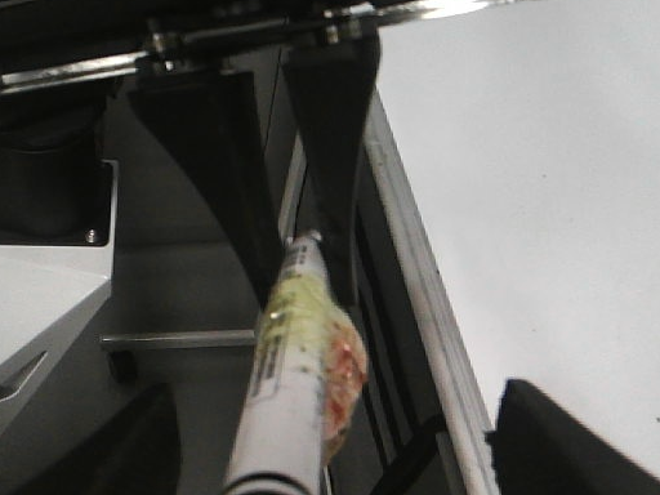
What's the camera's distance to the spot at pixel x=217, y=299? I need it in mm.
1262 mm

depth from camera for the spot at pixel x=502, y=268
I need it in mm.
326 mm

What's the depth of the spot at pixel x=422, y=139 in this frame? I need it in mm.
396 mm

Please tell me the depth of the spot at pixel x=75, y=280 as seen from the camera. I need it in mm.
425 mm

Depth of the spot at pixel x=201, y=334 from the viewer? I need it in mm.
1165 mm

